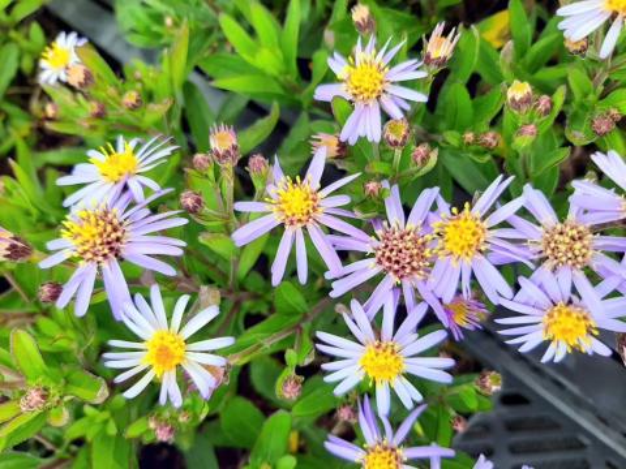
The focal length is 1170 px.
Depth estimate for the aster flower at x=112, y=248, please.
Roughly 25.6 centimeters from the viewpoint.
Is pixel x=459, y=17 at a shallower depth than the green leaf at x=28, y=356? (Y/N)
N
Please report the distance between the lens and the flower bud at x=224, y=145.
Depth: 25.3 centimeters.
